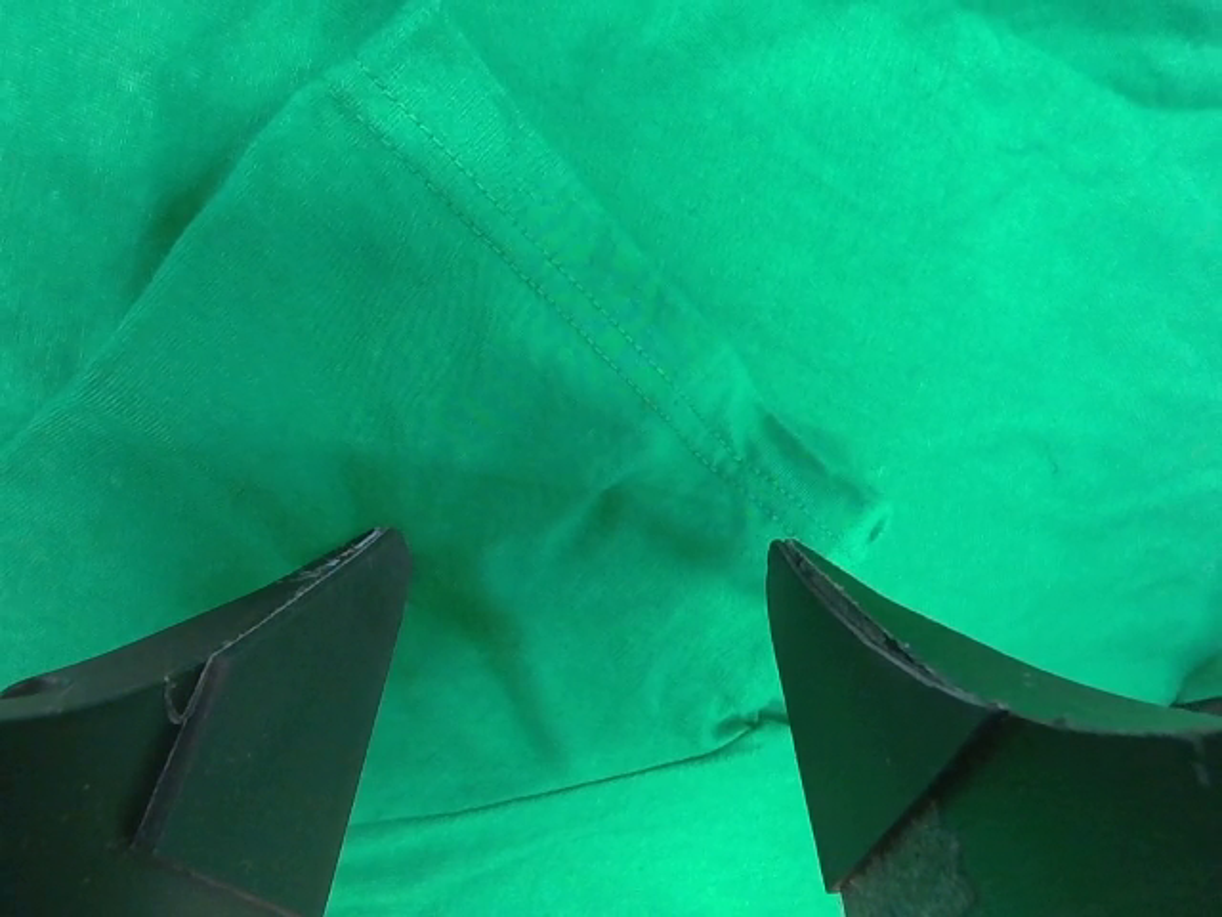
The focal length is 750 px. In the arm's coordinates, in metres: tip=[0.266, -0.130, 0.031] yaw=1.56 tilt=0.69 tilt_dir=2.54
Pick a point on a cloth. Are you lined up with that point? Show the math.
Cloth: pixel (604, 297)
Going straight down, the gripper lands at: (556, 526)
Gap right in the picture ≈ 0.010 m
Gap up in the picture ≈ 0.049 m
Picture right, in the arm's axes = (cos(yaw), sin(yaw)) = (cos(1.56), sin(1.56)) = (0.011, 1.000)
Picture up, in the arm's axes = (-sin(yaw), cos(yaw)) = (-1.000, 0.011)
Move = gap right × picture right + gap up × picture up = 0.010 × (0.011, 1.000) + 0.049 × (-1.000, 0.011) = (-0.049, 0.011) m
New position = tip + move = (0.266, -0.130) + (-0.049, 0.011) = (0.217, -0.119) m
Length of the move = √((-0.049)² + 0.011²) = 0.050 m
Lined up (within 0.02 m)? 0.050 ≥ 0.02, so no
